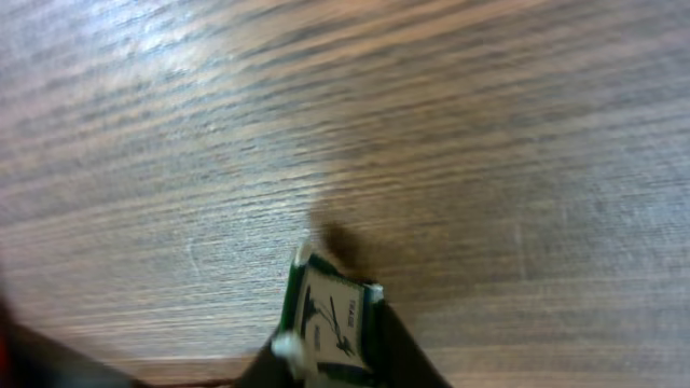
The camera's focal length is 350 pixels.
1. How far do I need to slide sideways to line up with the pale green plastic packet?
My estimate is 0.3 cm to the left.
